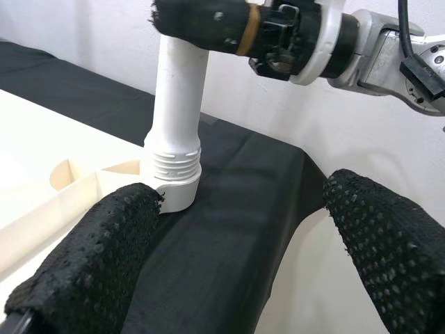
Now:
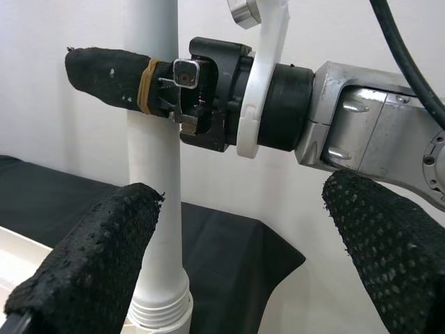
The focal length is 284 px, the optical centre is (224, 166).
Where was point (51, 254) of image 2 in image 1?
on the gripper
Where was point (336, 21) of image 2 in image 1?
out of view
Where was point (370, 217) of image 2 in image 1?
on the gripper
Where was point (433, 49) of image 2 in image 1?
out of view
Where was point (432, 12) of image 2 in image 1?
out of view
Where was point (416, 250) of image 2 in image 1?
on the gripper
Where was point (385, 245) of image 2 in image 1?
on the gripper
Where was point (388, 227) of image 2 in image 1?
on the gripper
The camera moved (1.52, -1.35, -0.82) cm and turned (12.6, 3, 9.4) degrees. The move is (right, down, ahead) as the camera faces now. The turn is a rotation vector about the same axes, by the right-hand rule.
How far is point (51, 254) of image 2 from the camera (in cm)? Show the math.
Match in image 1: it moves with the camera, so can't triangulate
Estimated depth: about 6.2 cm
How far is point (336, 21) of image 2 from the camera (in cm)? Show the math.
Match in image 1: out of view, so can't triangulate
Estimated depth: about 39.6 cm
